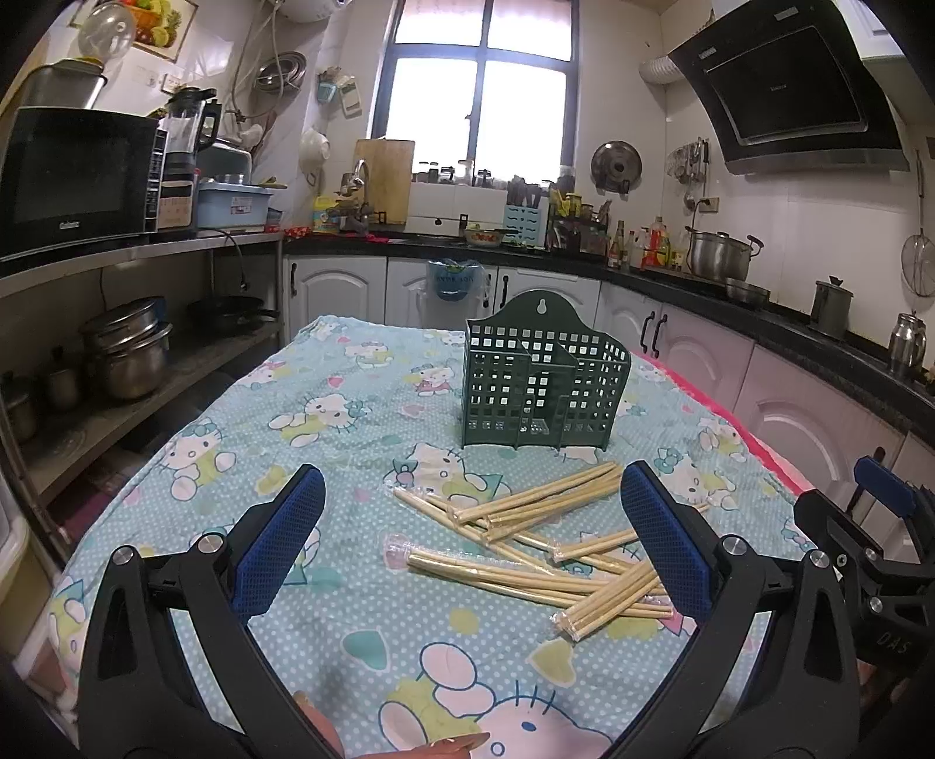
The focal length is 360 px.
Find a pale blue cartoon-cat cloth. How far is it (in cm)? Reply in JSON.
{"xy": [407, 660], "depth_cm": 15.1}
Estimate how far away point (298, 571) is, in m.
0.194
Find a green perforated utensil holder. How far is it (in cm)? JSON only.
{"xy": [543, 378], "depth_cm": 37.0}
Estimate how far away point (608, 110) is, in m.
1.511
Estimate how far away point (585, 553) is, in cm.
23.6
